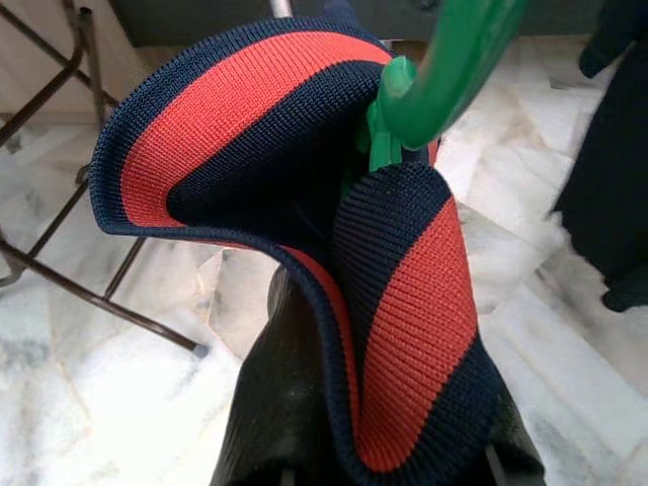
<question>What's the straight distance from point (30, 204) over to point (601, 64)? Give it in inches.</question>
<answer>52.1</answer>
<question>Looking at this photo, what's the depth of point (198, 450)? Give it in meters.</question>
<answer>0.729</answer>
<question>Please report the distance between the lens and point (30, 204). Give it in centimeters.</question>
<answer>111.7</answer>
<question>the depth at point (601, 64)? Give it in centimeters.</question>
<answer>56.1</answer>
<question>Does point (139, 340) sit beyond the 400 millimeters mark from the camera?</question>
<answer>Yes</answer>
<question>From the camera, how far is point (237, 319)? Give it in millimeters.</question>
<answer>859</answer>
